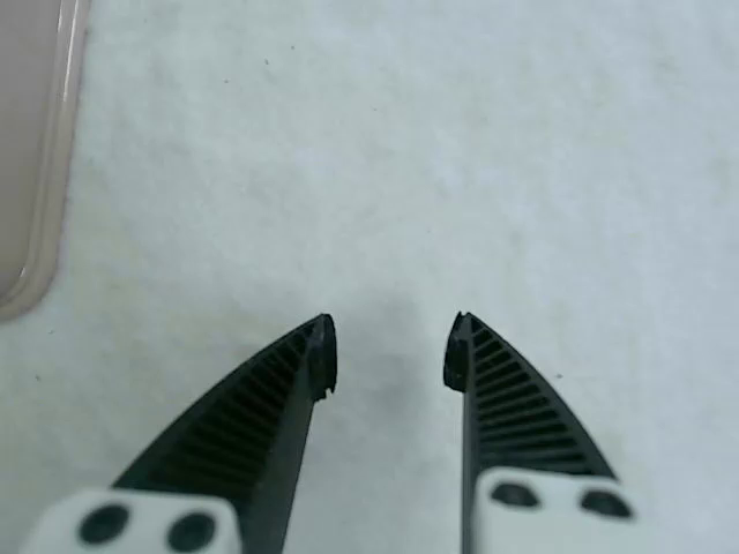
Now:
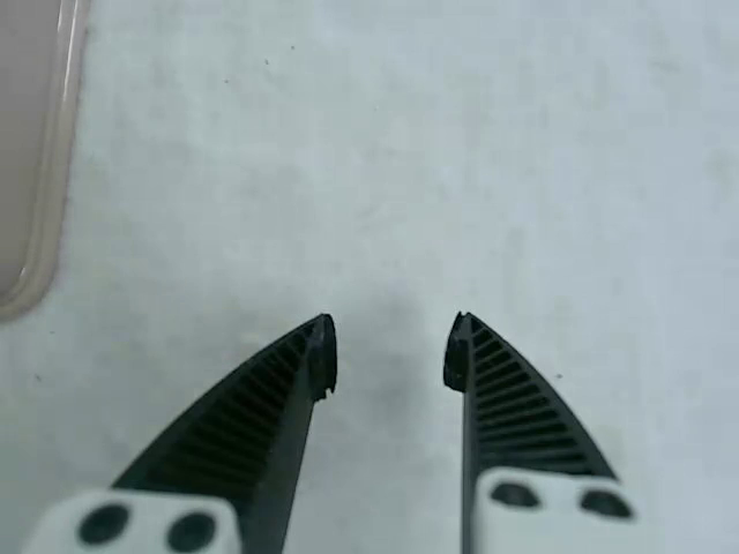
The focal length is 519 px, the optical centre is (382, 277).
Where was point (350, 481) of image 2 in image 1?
[349, 482]
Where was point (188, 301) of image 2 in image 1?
[188, 302]
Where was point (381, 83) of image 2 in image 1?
[381, 83]
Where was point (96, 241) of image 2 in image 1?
[95, 242]
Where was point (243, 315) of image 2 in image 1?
[242, 316]
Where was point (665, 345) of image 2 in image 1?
[665, 346]
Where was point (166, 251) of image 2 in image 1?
[166, 251]
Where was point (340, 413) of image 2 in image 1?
[339, 413]
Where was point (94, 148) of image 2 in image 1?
[93, 148]
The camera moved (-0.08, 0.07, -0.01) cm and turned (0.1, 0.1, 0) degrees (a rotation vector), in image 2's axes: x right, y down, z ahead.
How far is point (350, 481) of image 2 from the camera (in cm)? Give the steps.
Match in image 1: (349, 482)
Lens distortion: small
Without the rotation = (349, 482) rotated by (-0.1, -0.1, 0) degrees = (348, 483)
Shift in x = 348 - 350 = -2 px, too small to triangulate
Estimated depth: about 20.7 cm
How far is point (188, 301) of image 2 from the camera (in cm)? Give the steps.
Match in image 1: (188, 302)
Lens distortion: small
Without the rotation = (188, 302) rotated by (-0.1, -0.1, 0) degrees = (187, 303)
Shift in y = 303 - 301 = 2 px, too small to triangulate
Estimated depth: about 20.4 cm
